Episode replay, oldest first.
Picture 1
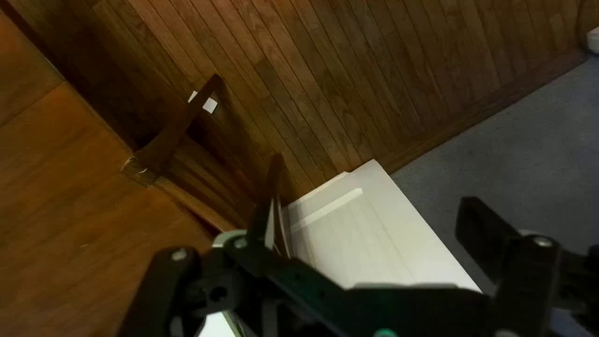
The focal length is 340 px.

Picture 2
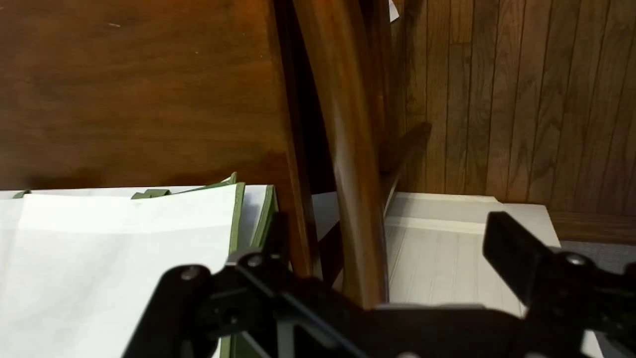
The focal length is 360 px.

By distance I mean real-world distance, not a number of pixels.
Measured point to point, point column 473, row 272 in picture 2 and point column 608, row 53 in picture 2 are sixty centimetres apart.
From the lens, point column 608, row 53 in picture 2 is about eighty-four centimetres away.
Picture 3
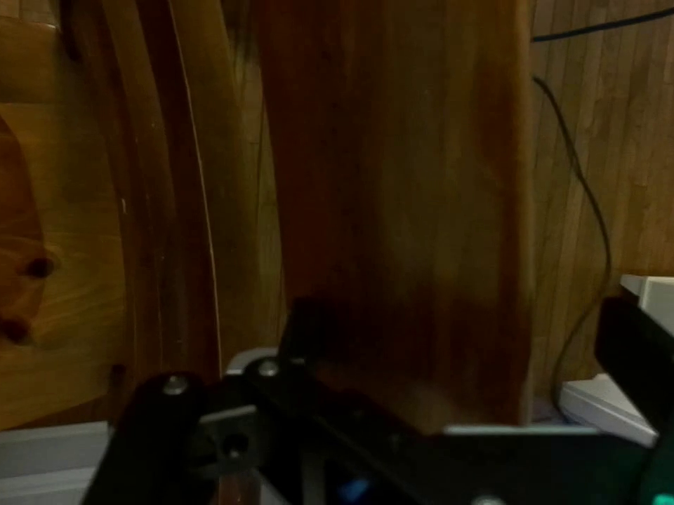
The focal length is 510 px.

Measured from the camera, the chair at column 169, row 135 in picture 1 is sixty-two centimetres away.
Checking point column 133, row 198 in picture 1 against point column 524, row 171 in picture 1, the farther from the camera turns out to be point column 524, row 171 in picture 1.
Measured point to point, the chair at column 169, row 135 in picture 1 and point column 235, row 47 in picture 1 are sixty-nine centimetres apart.
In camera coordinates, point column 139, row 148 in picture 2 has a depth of forty-five centimetres.
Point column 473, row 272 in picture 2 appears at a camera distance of seventy-seven centimetres.
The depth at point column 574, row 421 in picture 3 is one hundred seventy-five centimetres.
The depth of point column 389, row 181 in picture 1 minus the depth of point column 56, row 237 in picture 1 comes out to sixty-one centimetres.
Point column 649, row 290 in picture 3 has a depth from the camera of one hundred ninety-two centimetres.
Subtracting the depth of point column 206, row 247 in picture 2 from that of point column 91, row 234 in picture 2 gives eight centimetres.
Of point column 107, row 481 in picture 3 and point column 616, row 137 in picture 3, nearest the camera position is point column 107, row 481 in picture 3.
